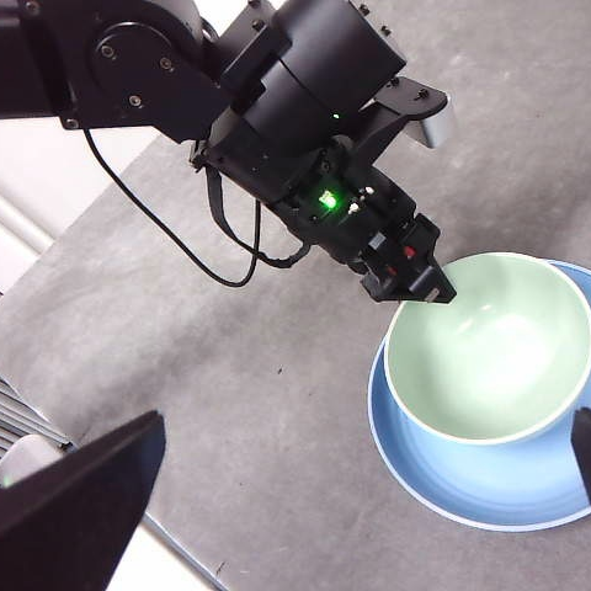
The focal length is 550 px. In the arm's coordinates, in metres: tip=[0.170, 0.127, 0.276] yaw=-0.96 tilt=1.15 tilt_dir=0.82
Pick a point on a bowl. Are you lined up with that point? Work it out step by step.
Bowl: at (493, 351)
Going straight down, the gripper lands: below the image
Gap right in the image ≈ -0.007 m
Gap up in the image ≈ 0.180 m
Image right, in the arm's axes = (cos(yaw), sin(yaw)) = (cos(-0.96), sin(-0.96)) = (0.574, -0.819)
Image up, in the arm's axes = (-sin(yaw), cos(yaw)) = (0.819, 0.574)
Move = gap right × image right + gap up × image up = -0.007 × (0.574, -0.819) + 0.180 × (0.819, 0.574) = (0.143, 0.109) m
Target = tip + move = (0.170, 0.127) + (0.143, 0.109) = (0.313, 0.236) m
Distance to move = √(0.143² + 0.109²) = 0.180 m
Lined up (within 0.02 m)? 0.180 ≥ 0.02, so no
